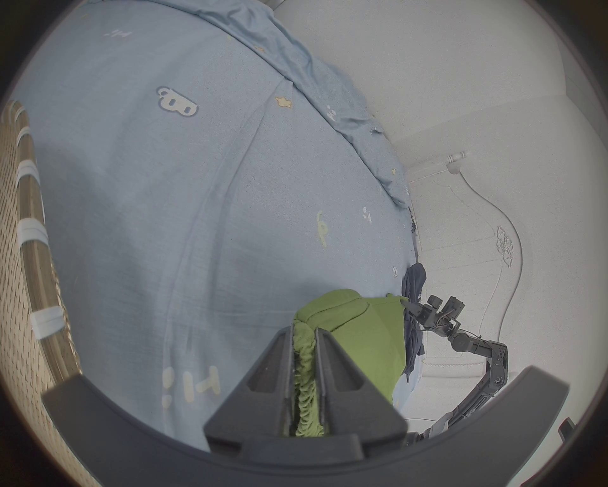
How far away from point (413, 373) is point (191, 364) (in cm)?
89.5

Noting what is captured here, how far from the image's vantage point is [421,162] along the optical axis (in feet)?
3.556

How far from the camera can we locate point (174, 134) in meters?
0.106

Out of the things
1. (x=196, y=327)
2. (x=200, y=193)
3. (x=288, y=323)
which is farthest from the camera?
(x=288, y=323)

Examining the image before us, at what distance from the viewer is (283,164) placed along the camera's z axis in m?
0.202

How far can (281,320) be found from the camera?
0.155 metres

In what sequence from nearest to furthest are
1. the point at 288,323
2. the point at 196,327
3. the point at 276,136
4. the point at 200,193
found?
the point at 196,327 → the point at 200,193 → the point at 288,323 → the point at 276,136

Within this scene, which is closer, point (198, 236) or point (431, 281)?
point (198, 236)

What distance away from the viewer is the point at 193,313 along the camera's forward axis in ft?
0.329

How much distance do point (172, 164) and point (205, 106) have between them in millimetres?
89

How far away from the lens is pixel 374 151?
0.480 m

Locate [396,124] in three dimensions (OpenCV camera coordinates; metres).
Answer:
(0.837, -1.085, 1.164)

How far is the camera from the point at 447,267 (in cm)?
74.8

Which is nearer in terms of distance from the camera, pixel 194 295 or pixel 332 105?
pixel 194 295

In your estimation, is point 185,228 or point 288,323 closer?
point 185,228

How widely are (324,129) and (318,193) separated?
0.659 feet

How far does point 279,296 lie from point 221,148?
16.1cm

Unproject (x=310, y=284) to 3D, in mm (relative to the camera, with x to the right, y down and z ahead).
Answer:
(7, 49, 194)

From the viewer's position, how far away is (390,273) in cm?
44.3

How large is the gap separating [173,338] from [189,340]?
0.45 inches

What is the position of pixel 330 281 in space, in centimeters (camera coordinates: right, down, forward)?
(3.7, 5.2, 22.5)

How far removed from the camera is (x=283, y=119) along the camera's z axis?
8.86 inches

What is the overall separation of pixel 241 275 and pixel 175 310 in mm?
60
